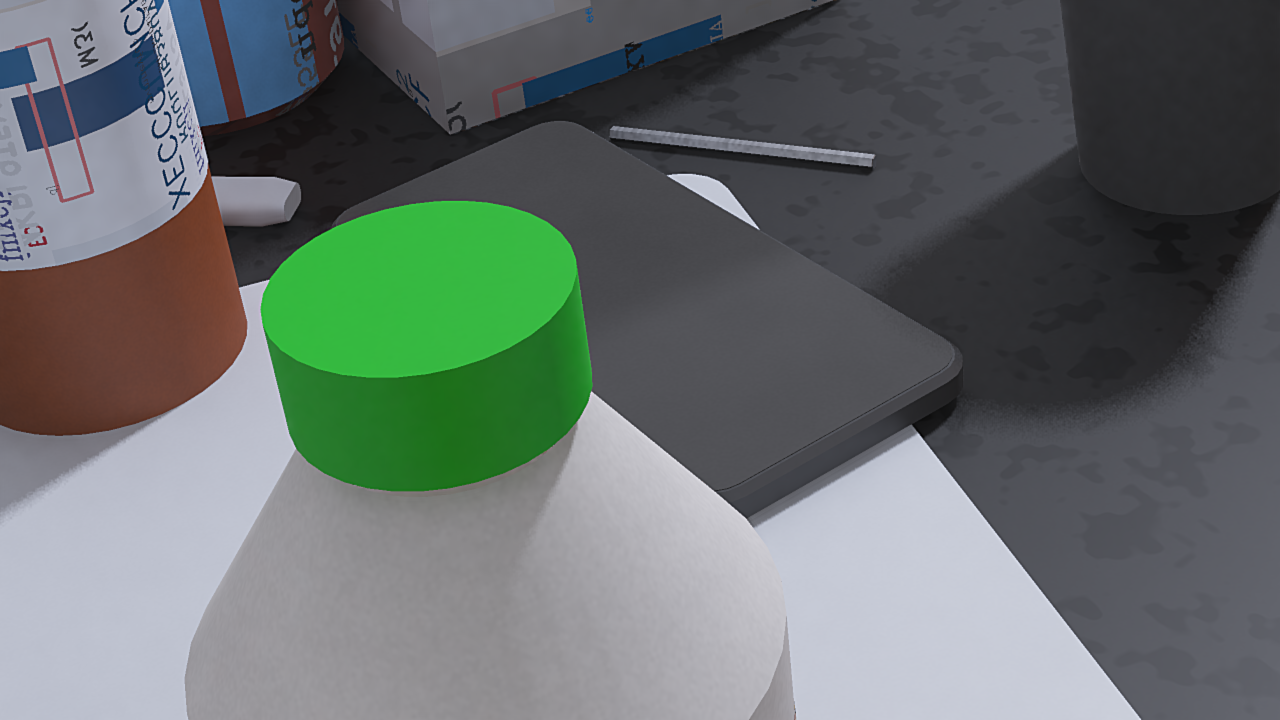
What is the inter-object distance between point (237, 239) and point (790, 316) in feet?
0.460

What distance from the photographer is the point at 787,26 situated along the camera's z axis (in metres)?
0.559

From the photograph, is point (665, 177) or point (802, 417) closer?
point (802, 417)

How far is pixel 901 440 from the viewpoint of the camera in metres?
0.411

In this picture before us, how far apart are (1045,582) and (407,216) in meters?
0.194

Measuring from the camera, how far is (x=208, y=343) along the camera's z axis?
0.446m

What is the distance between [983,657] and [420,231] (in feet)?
0.587

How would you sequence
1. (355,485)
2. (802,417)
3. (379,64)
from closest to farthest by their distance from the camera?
(355,485), (802,417), (379,64)

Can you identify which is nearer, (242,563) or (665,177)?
(242,563)

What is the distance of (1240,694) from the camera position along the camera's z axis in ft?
1.149

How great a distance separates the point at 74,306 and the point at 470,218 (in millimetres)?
229

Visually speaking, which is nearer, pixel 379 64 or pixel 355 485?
pixel 355 485

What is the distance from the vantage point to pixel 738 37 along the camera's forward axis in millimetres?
557

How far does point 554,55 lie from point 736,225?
9.2 cm

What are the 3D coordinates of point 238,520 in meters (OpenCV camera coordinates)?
(-0.076, 0.030, 0.412)

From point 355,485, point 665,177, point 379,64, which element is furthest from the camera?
point 379,64

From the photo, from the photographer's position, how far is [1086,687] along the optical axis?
1.158 feet

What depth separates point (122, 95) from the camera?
408 mm

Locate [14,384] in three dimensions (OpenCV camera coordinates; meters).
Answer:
(-0.125, 0.005, 0.435)

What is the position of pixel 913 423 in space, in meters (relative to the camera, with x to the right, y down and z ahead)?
(0.052, 0.012, 0.417)

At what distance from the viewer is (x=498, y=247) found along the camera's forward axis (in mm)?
209

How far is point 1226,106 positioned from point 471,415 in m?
0.292

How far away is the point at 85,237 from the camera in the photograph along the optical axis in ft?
1.364
